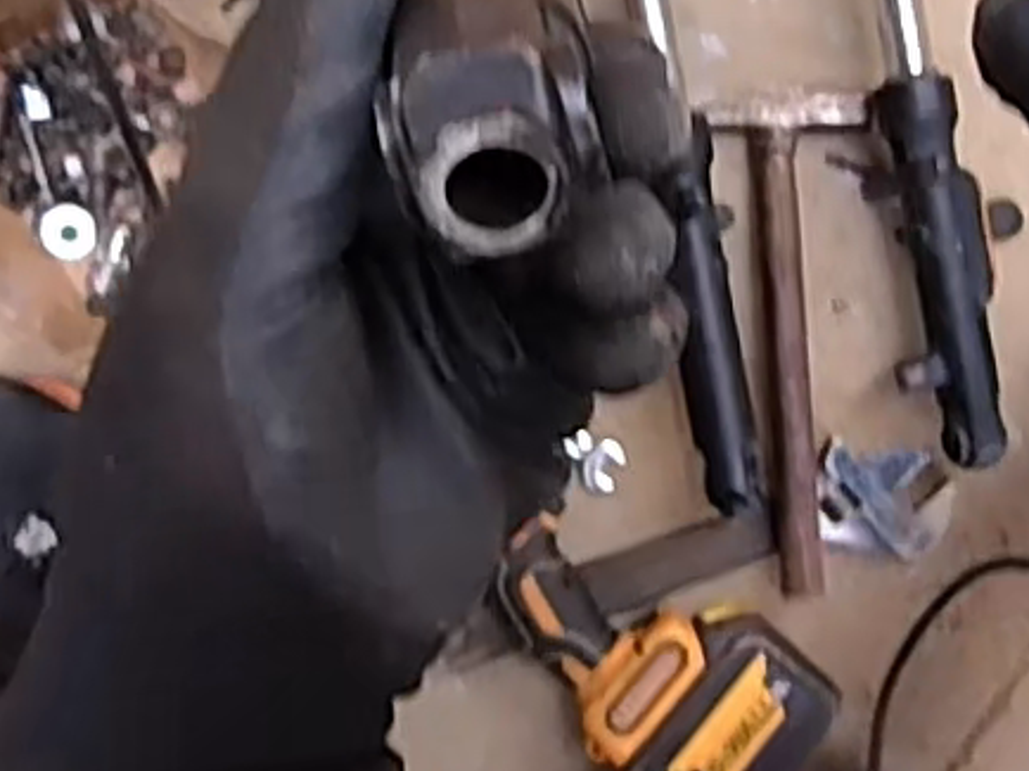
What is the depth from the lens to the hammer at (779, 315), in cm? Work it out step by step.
Edge pixels: (751, 99), (824, 591)
Real size parallel to the image plane ~ 27.7 cm
Apparent size = sqrt((824 - 751)**2 + (591 - 99)**2) = 497 px
Focal length ~ 1320 px
Depth = focal length * real size / apparent size = 1320 * 27.7 / 497 = 73.6 cm
